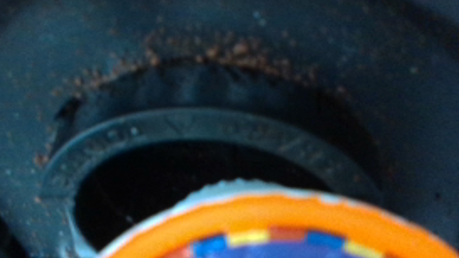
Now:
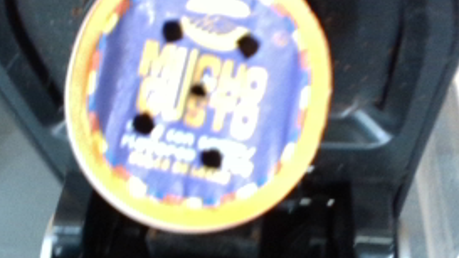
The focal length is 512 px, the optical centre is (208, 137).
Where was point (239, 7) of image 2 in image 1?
moved
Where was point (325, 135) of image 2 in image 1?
out of view
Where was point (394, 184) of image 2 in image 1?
out of view
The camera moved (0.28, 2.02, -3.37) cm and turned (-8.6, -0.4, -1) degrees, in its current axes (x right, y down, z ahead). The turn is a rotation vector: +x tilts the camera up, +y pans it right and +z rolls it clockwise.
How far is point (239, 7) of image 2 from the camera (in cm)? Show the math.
Match in image 1: it moved, so can't triangulate
Depth by eye ≈ 9.7 cm
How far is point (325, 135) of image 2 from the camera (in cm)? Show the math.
Match in image 1: out of view, so can't triangulate
Depth by eye ≈ 14.8 cm
